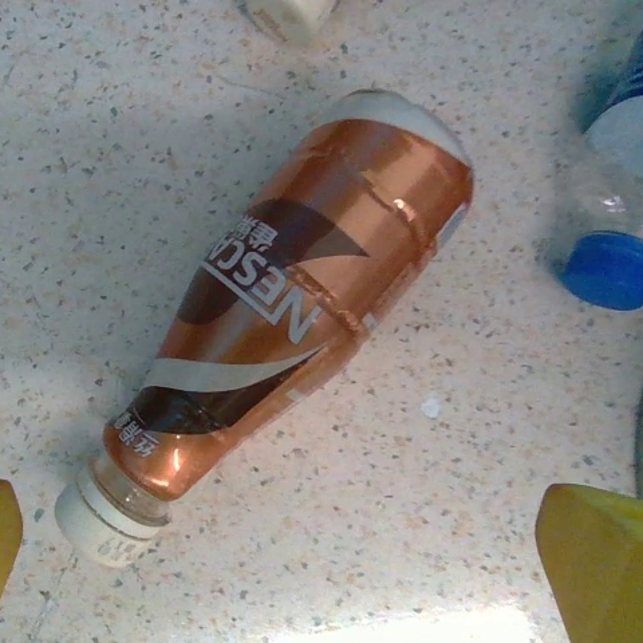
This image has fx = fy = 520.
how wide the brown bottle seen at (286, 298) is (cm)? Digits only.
4.9
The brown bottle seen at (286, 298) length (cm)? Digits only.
16.2
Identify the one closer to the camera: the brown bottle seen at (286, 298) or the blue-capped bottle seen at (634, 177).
brown bottle
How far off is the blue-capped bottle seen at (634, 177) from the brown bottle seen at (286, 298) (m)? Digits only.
0.153
